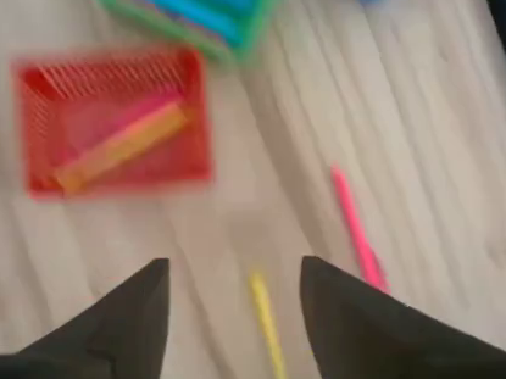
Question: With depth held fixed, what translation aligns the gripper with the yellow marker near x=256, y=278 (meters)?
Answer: right by 0.044 / down by 0.146

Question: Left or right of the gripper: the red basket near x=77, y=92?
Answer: left

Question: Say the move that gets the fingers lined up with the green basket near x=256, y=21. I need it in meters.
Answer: right by 0.039 / up by 0.086

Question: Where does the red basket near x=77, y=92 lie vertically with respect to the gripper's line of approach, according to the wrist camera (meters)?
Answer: up by 0.027

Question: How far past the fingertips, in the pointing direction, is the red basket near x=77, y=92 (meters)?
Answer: 0.273

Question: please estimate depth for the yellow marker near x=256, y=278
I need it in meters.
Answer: 0.386

